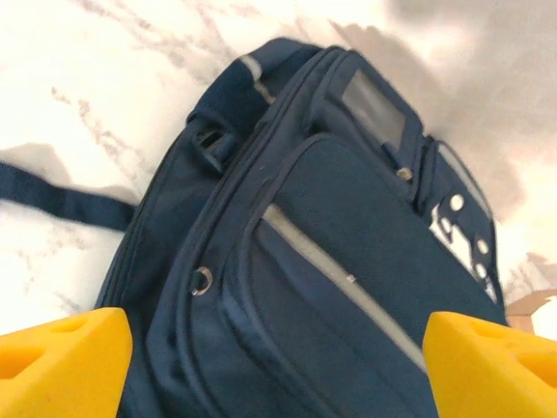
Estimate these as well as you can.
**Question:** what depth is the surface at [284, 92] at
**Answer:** approx. 304 mm

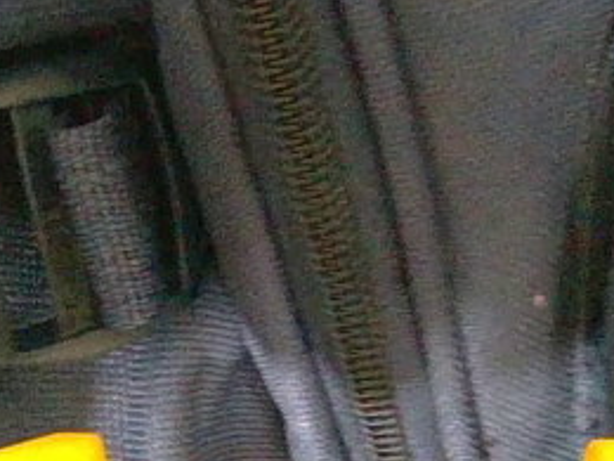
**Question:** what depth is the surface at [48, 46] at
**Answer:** approx. 100 mm

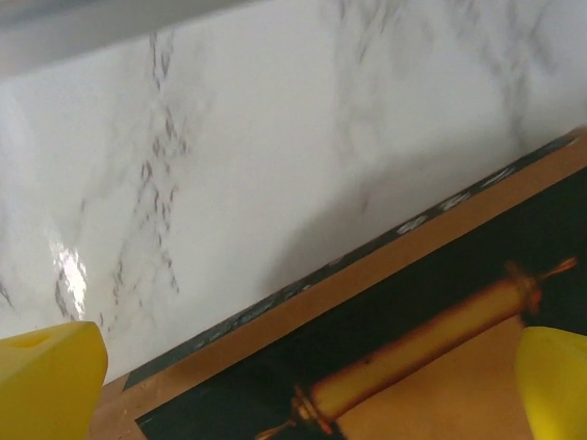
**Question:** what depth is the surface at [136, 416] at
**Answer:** approx. 103 mm

